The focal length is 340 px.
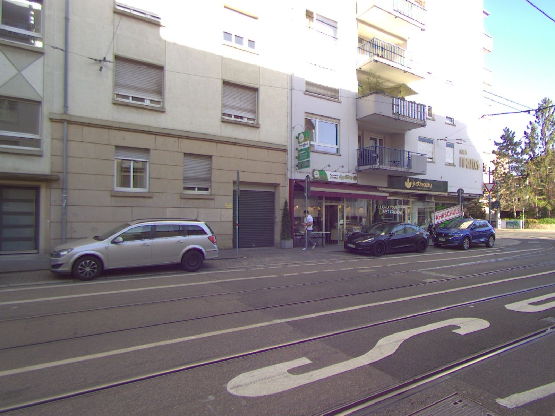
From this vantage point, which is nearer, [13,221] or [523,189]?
[13,221]

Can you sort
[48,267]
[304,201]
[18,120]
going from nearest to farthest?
1. [48,267]
2. [18,120]
3. [304,201]

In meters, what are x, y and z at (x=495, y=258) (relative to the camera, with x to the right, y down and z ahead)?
(7.69, 1.71, 11.52)

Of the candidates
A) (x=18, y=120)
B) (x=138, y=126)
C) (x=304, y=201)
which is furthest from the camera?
(x=304, y=201)

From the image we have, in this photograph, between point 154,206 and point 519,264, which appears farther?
point 154,206

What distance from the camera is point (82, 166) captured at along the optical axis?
1255cm

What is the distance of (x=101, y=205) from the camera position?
12.8m

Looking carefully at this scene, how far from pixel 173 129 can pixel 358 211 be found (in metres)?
11.3

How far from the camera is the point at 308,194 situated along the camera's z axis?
722 inches

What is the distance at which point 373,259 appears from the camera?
12.0 metres

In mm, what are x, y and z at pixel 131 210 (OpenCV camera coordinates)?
(-5488, 81, 13321)

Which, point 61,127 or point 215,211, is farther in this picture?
point 215,211

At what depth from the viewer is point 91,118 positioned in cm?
1263

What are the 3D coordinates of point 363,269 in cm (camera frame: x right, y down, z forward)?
(238, 165, 929)

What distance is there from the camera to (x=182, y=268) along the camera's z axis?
34.5 ft

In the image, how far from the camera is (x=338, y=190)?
1727 centimetres

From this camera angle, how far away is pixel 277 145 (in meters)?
16.3

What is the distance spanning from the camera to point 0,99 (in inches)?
536

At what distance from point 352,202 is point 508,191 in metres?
48.1

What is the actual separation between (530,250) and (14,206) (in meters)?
20.0

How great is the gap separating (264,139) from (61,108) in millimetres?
7822

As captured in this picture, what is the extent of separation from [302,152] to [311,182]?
1.68 meters

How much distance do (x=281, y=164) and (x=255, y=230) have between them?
10.7 feet
